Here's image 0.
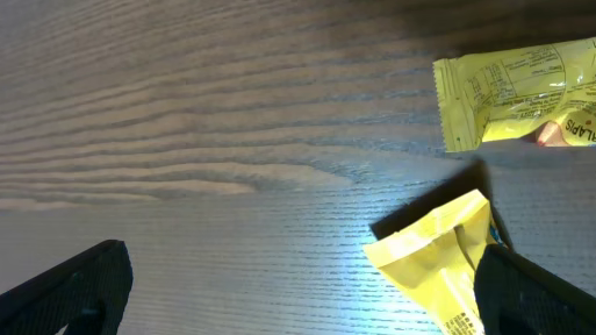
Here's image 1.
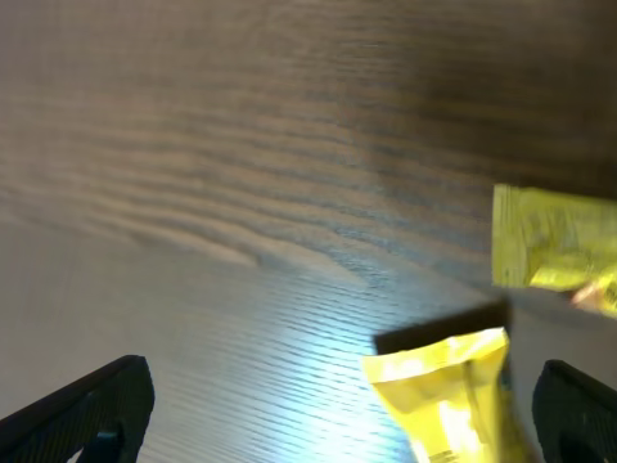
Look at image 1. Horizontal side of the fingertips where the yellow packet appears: right
